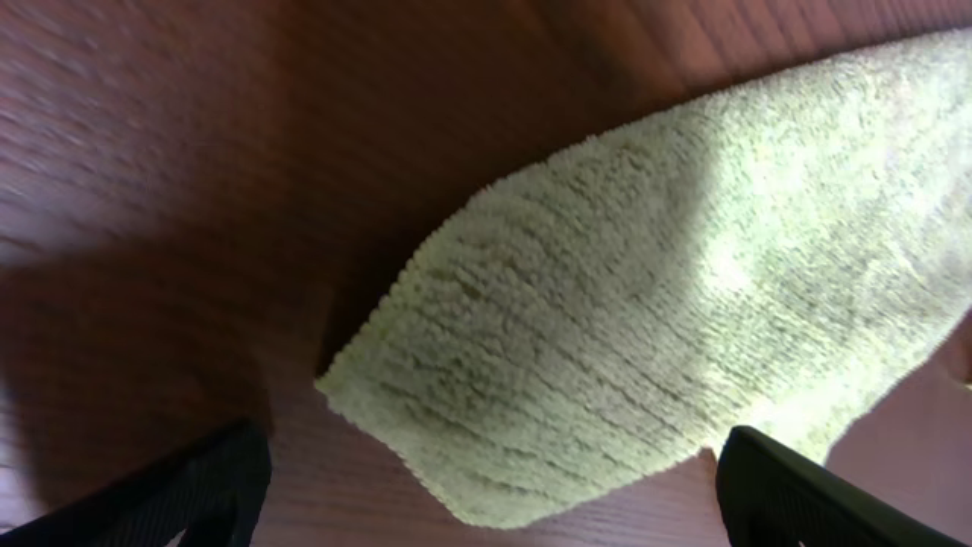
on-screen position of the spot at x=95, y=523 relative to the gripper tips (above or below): Below
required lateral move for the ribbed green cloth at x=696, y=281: Right
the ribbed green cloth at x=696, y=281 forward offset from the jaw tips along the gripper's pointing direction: 2.2 inches
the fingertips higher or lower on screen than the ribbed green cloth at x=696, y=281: Lower
